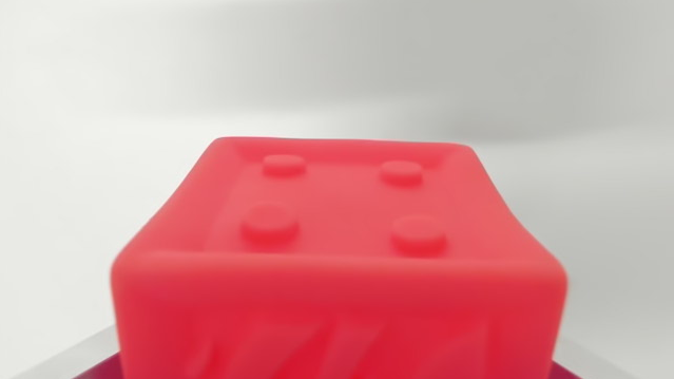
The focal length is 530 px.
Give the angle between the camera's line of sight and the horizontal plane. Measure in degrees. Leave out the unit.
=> 68
